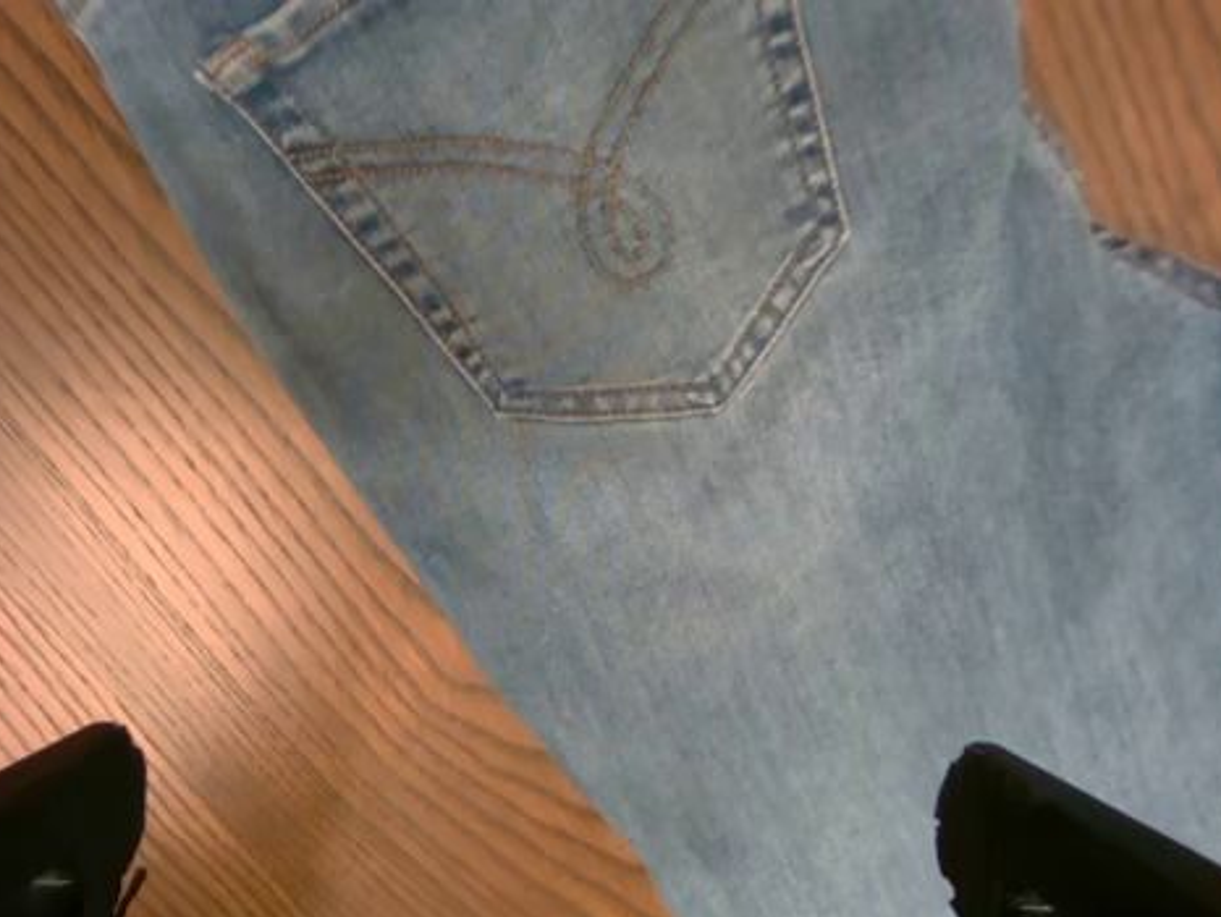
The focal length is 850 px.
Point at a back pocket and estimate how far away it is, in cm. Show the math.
Location: (559, 153)
Edge pixels: (328, 209), (845, 209)
Size in the image = 845 − 328 = 517 px
True size ≈ 14.6 cm
Depth = focal length × true size ÷ size in the image = 850 × 14.6 ÷ 517 = 24.0 cm
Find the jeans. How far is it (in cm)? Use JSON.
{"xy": [797, 430], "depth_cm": 26.2}
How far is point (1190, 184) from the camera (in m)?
0.243
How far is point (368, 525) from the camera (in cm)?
26.8
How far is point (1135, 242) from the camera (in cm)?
24.7
